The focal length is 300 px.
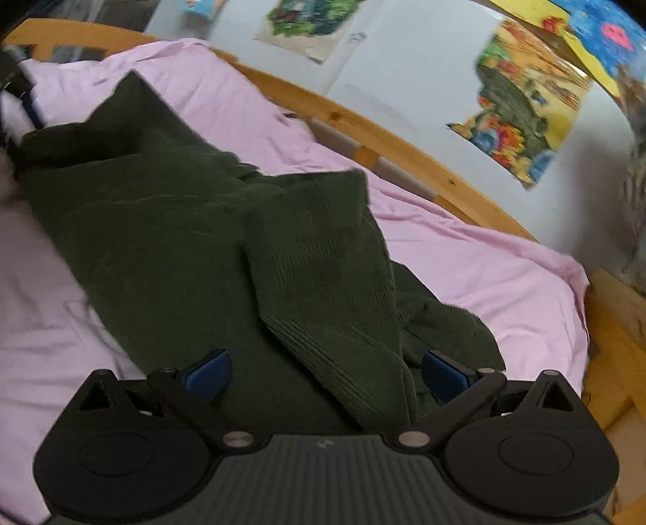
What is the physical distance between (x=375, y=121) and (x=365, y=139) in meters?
0.085

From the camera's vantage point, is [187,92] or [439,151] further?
[439,151]

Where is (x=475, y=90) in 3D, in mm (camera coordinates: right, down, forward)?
(325, -410, 500)

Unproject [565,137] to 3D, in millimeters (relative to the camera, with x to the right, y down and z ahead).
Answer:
(535, -315, 458)

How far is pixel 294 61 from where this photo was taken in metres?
0.597

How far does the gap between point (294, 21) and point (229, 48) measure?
7.93 inches

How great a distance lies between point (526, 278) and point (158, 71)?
66.6 centimetres

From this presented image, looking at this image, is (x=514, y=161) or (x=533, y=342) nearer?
(x=533, y=342)

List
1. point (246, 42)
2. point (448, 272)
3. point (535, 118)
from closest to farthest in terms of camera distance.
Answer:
point (448, 272) < point (535, 118) < point (246, 42)

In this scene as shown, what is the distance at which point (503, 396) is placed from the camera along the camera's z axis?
75mm

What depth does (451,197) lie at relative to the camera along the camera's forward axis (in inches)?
21.34

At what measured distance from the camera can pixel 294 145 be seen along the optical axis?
49.0 cm

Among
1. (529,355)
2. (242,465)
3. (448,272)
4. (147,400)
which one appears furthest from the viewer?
(448,272)

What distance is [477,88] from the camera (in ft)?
1.633

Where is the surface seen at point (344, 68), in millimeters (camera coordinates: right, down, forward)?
(42, -486, 573)

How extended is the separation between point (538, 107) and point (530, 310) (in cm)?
49.2

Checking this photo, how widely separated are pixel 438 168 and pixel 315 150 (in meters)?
0.242

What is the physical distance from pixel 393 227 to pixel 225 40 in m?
0.744

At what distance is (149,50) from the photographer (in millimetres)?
357

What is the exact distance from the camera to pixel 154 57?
35.7 cm

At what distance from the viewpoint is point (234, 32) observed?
60.4 cm

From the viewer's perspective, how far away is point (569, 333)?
296 millimetres

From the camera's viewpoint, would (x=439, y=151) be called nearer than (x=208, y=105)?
No
